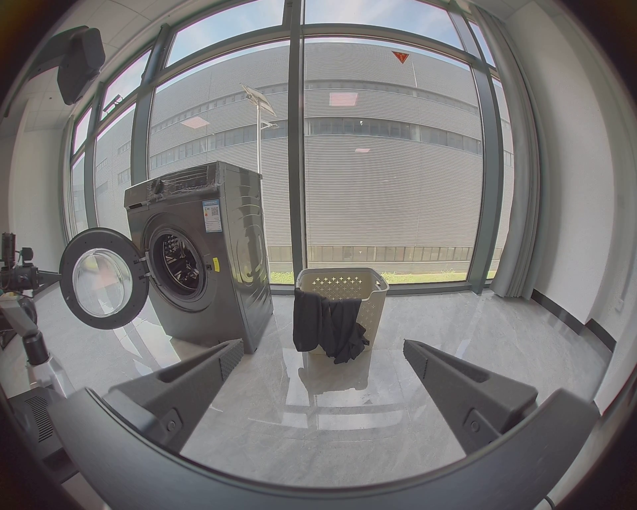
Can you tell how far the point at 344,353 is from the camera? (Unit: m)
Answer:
approx. 0.68 metres
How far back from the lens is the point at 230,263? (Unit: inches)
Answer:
approx. 23 inches
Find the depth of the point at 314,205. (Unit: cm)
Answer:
approx. 115 centimetres
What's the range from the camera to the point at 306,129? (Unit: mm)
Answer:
approx. 967 millimetres
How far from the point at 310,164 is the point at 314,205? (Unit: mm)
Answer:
approx. 274 millimetres
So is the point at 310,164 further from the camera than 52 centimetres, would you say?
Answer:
yes
